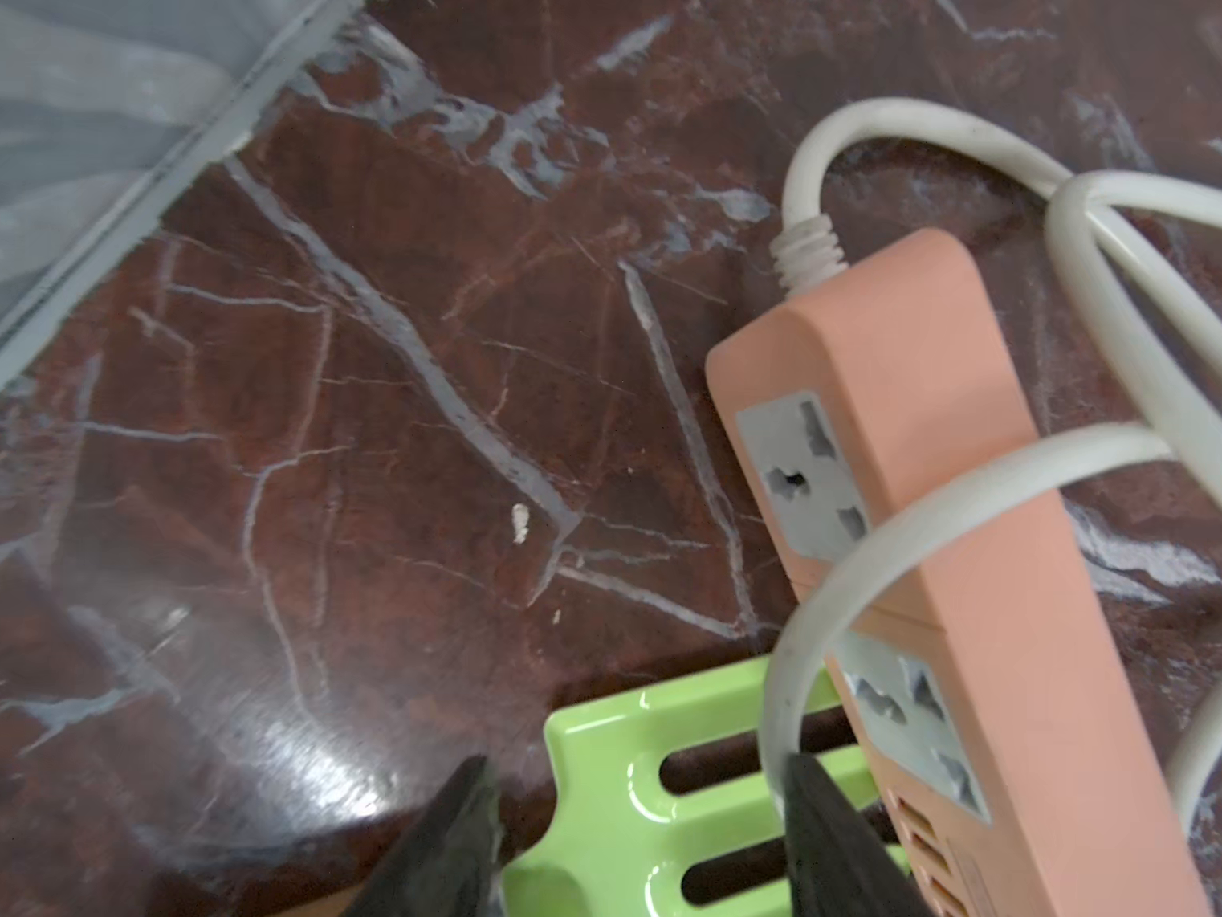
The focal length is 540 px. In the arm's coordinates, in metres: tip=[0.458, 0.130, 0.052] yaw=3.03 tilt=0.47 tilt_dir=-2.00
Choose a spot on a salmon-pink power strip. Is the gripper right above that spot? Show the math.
Salmon-pink power strip: pixel (1040, 643)
Going straight down, the gripper lands at: (616, 701)
Error right in the picture ≈ 0.069 m
Error up in the picture ≈ 0.024 m
Picture right, in the arm's axes = (cos(yaw), sin(yaw)) = (cos(3.03), sin(3.03)) = (-0.994, 0.111)
Picture up, in the arm's axes = (-sin(yaw), cos(yaw)) = (-0.111, -0.994)
Move = error right × picture right + error up × picture up = 0.069 × (-0.994, 0.111) + 0.024 × (-0.111, -0.994) = (-0.071, -0.016) m
Target = tip + move = (0.458, 0.130) + (-0.071, -0.016) = (0.387, 0.114) m
Distance to move = √((-0.071)² + (-0.016)²) = 0.073 m
Lined up (within 0.02 m)? 0.073 ≥ 0.02, so no
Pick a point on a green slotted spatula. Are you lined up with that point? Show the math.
Green slotted spatula: pixel (589, 800)
Going straight down, the gripper lands at: (616, 701)
Error right in the picture ≈ -0.007 m
Error up in the picture ≈ -0.022 m
Picture right, in the arm's axes = (cos(yaw), sin(yaw)) = (cos(3.03), sin(3.03)) = (-0.994, 0.111)
Picture up, in the arm's axes = (-sin(yaw), cos(yaw)) = (-0.111, -0.994)
Move = error right × picture right + error up × picture up = -0.007 × (-0.994, 0.111) + (-0.022) × (-0.111, -0.994) = (0.009, 0.021) m
Target = tip + move = (0.458, 0.130) + (0.009, 0.021) = (0.467, 0.151) m
Distance to move = √(0.009² + 0.021²) = 0.023 m
Lined up (within 0.02 m)? 0.023 ≥ 0.02, so no
